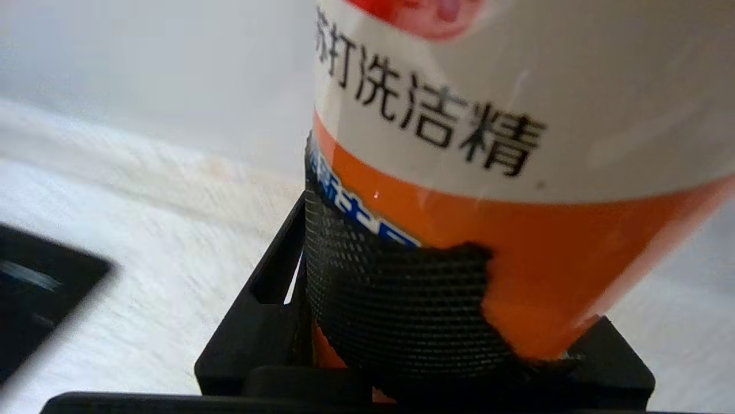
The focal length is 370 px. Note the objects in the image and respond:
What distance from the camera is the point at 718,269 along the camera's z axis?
0.215 metres

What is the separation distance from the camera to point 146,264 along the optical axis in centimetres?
23.5

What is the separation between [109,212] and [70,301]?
0.067m

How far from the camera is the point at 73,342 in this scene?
202mm

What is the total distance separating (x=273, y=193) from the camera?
0.279 m

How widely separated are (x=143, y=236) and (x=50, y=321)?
0.067 metres

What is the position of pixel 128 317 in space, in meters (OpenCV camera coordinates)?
(-0.138, 0.061, 0.213)

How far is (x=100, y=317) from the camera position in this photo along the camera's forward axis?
0.212 m

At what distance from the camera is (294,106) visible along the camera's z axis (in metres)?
0.242

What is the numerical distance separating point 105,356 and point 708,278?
13.63 inches

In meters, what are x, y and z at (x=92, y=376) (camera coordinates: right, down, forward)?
(-0.143, 0.086, 0.192)

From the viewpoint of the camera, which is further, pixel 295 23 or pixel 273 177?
pixel 273 177

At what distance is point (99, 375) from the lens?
0.631ft

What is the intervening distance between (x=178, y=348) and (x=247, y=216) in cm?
9.6

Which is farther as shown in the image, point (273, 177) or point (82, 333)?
point (273, 177)

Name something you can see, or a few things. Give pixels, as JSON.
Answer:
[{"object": "bottle", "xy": [516, 115]}]

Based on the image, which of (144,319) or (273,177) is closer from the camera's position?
(144,319)

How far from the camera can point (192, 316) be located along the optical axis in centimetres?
21.6
